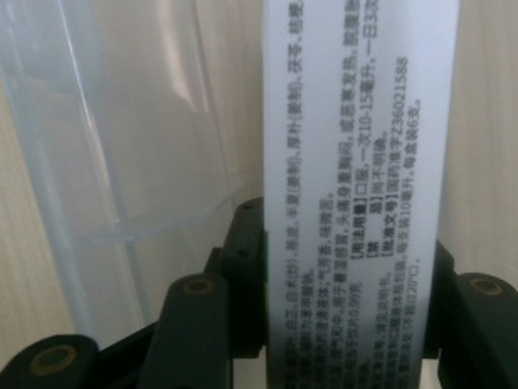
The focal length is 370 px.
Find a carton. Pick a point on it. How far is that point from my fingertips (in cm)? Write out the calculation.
Where the fingertips would meet: pixel (314, 223), depth ≈ 11.2 cm
Carton: pixel (355, 169), depth ≈ 6.1 cm
Forward = object depth - fingertip depth = 6.1 - 11.2 = -5.1 cm
Right of the fingertips ≈ 0.3 cm
Down from the fingertips ≈ -1.2 cm
Distance = √(forward² + right² + down²) = √((-5.1)² + 0.3² + (-1.2)²) = 5.2 cm
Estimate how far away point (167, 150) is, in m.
0.157
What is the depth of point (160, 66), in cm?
15.1
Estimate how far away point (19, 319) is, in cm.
17.2
